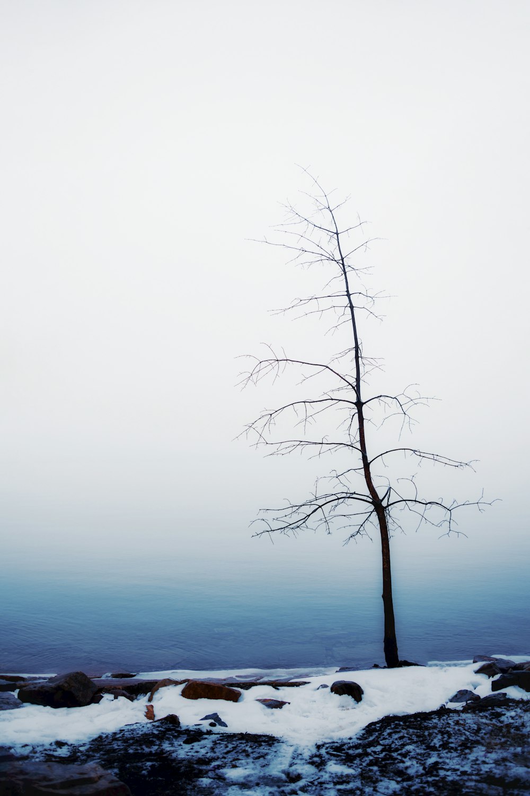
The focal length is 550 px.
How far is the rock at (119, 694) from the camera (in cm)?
728.9
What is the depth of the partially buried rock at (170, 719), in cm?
633.6
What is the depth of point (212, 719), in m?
6.36
